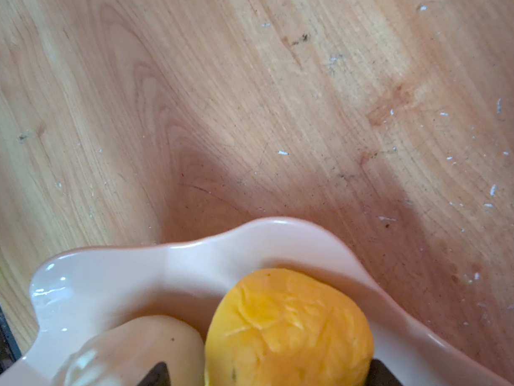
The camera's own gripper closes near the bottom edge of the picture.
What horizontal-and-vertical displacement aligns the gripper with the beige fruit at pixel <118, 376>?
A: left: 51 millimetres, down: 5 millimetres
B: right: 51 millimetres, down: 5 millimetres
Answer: A
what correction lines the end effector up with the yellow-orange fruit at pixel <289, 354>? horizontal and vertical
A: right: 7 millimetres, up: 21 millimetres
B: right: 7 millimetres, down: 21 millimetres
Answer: A
